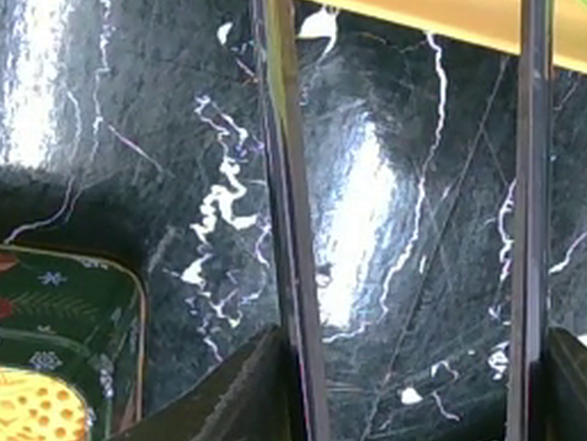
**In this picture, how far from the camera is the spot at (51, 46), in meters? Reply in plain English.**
The distance between the lens and the spot at (51, 46) is 0.239 m.

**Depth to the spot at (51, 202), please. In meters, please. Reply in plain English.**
The spot at (51, 202) is at a depth of 0.258 m.

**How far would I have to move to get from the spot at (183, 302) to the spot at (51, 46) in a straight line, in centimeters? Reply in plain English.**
A straight line from the spot at (183, 302) to the spot at (51, 46) would be 8.0 cm long.

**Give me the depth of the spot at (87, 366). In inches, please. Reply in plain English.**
The camera is separated from the spot at (87, 366) by 8.8 in.

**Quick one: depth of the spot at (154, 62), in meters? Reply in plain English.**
In camera coordinates, the spot at (154, 62) has a depth of 0.238 m.

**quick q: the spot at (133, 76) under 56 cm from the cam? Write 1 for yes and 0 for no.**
1

